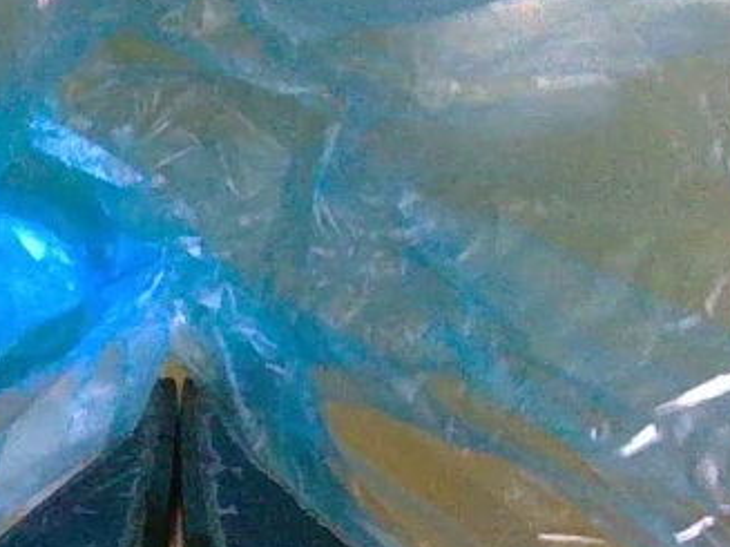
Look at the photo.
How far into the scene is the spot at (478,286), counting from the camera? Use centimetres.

17.6 cm

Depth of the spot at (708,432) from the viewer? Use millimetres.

179 mm

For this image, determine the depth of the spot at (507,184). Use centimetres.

17.1 cm

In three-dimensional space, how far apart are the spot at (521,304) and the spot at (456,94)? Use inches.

1.5 in

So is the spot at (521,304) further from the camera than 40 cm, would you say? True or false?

False

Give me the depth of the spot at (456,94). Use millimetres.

164 mm

